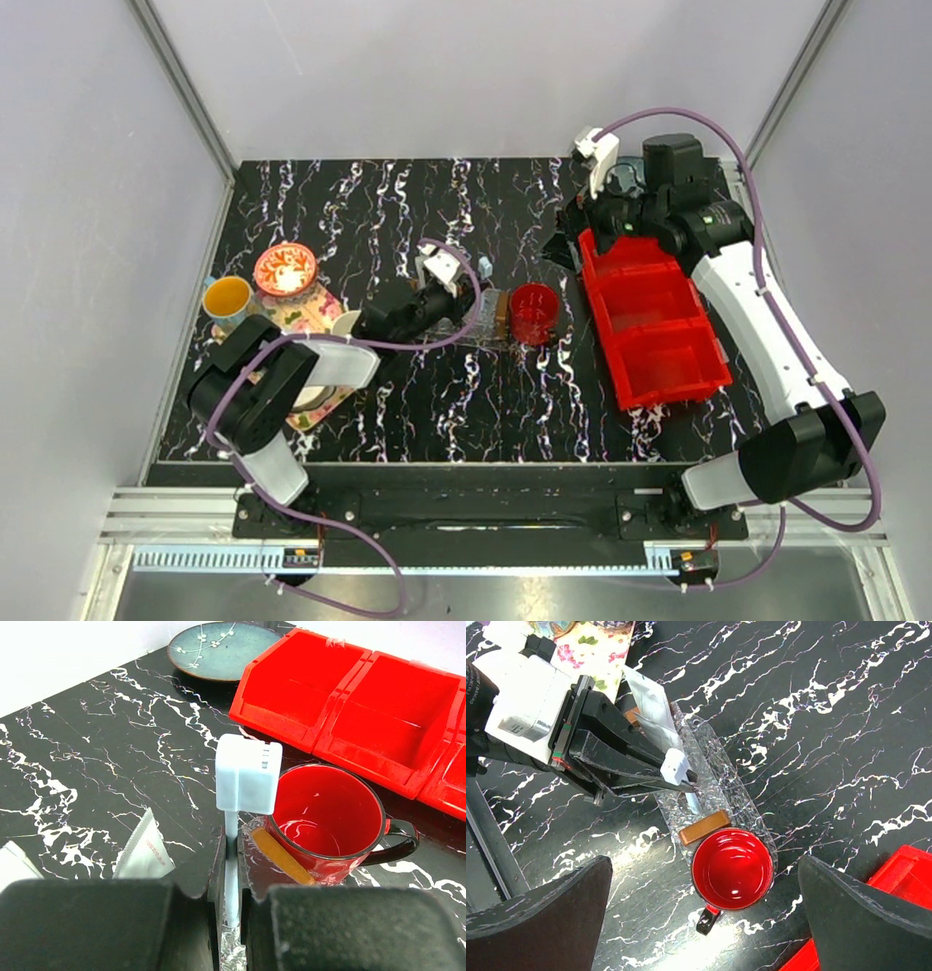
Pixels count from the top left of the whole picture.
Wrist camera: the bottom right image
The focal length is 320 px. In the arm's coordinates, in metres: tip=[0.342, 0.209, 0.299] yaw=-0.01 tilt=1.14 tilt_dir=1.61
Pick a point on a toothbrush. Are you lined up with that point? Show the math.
Toothbrush: at (678, 771)
Going straight down, the gripper lands at: (733, 893)
Gap right in the image ~ -0.035 m
Gap up in the image ~ 0.090 m
Image right, in the arm's axes = (cos(yaw), sin(yaw)) = (cos(-0.01), sin(-0.01)) = (1.000, -0.010)
Image up, in the arm's axes = (-sin(yaw), cos(yaw)) = (0.010, 1.000)
Move = gap right * image right + gap up * image up = -0.035 * (1.000, -0.010) + 0.090 * (0.010, 1.000) = (-0.034, 0.090) m
Goal = tip + move = (0.342, 0.209) + (-0.034, 0.090) = (0.308, 0.299) m
Length of the move = sqrt((-0.034)**2 + 0.090**2) = 0.096 m
Lined up (within 0.02 m)? 0.096 >= 0.02, so no
